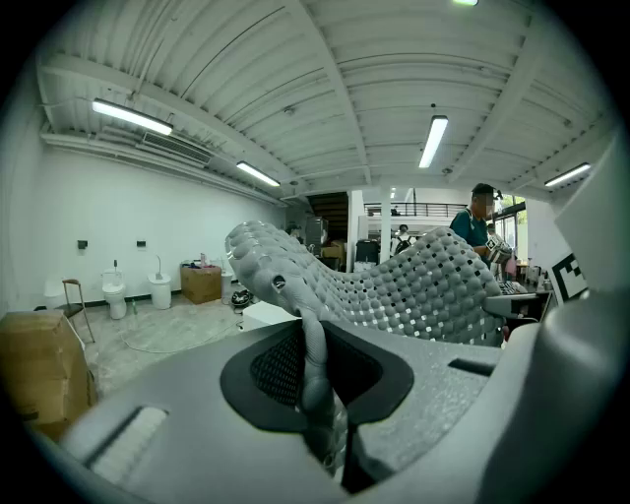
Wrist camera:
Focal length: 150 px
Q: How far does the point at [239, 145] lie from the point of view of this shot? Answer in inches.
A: about 76.4 in
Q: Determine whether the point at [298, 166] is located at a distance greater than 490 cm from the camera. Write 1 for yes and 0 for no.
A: 0
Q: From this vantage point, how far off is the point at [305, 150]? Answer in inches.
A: about 95.6 in
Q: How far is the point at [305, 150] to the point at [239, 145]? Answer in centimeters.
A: about 115.9 cm
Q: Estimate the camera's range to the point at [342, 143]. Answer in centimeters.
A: about 217.5 cm
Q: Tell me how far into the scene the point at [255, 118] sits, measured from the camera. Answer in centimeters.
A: about 159.1 cm
